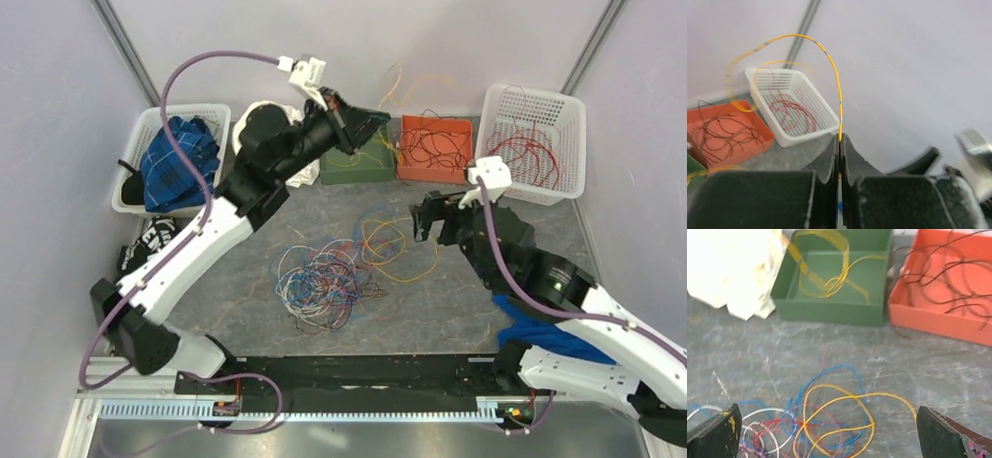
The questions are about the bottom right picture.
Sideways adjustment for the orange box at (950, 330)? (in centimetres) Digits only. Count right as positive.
19
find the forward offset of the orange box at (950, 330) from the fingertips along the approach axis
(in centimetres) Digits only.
29
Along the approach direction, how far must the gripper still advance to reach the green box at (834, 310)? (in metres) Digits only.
0.35
